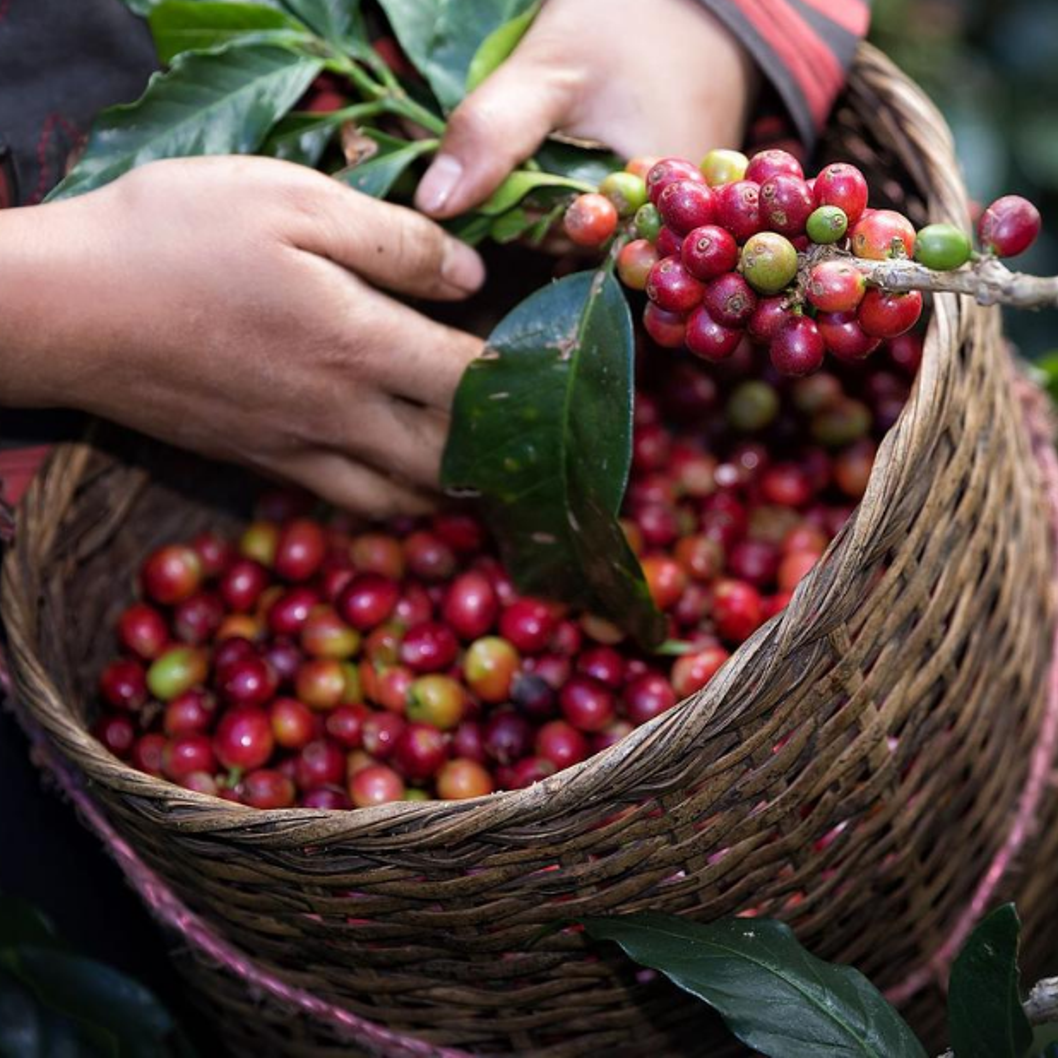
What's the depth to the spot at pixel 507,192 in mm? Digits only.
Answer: 699
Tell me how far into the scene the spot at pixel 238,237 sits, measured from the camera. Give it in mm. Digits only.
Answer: 654
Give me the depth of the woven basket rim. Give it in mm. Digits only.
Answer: 590
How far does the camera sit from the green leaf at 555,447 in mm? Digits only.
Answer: 668
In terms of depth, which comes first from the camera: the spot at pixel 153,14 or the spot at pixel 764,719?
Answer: spot at pixel 764,719
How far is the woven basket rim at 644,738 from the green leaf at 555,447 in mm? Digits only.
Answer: 106
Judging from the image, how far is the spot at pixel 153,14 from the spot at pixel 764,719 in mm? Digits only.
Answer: 283
